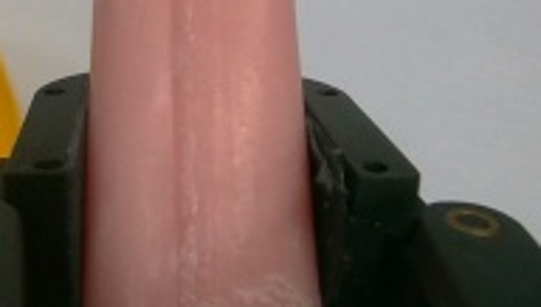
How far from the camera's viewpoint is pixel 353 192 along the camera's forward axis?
81 mm

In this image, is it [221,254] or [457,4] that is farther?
[457,4]

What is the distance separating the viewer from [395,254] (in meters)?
0.085

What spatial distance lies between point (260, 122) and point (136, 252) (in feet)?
0.083

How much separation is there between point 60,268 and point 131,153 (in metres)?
0.019

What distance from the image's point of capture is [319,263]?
0.089 metres

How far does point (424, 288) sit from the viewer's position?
0.079 metres

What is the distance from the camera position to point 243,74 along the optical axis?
8.9 centimetres

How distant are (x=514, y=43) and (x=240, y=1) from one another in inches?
7.95

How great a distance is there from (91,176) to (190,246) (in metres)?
0.019

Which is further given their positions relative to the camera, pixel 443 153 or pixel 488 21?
pixel 488 21

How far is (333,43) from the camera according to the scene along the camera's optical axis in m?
0.247

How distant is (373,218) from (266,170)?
0.051 feet

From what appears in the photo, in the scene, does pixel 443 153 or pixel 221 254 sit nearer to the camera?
pixel 221 254

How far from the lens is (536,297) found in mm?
69

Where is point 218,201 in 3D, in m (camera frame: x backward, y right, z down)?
(-0.083, -0.007, 0.006)

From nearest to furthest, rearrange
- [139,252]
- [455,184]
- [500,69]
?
[139,252]
[455,184]
[500,69]

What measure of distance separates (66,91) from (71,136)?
2.0 cm

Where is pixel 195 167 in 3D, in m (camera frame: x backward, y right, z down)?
(-0.084, -0.010, 0.002)

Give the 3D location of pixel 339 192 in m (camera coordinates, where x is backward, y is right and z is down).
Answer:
(-0.085, 0.009, 0.005)

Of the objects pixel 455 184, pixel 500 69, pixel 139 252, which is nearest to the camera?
pixel 139 252

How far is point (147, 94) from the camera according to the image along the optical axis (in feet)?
0.282

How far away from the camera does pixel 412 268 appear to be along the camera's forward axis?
82 millimetres
